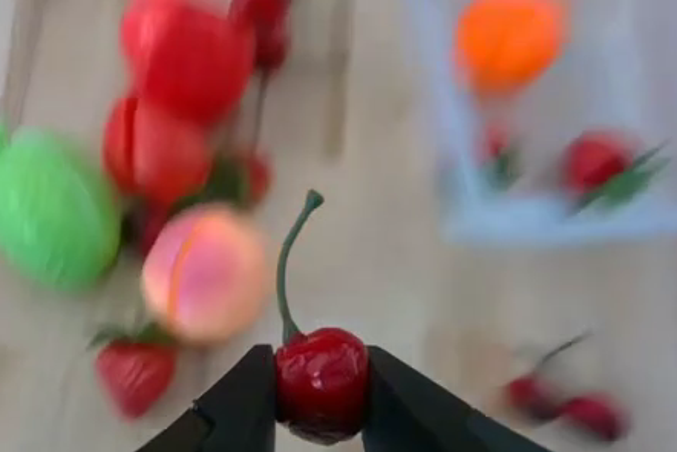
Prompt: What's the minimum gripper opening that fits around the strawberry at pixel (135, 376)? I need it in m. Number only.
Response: 0.033

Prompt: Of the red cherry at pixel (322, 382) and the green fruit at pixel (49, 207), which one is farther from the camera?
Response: green fruit

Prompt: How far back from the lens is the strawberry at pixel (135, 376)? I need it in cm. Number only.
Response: 20.1

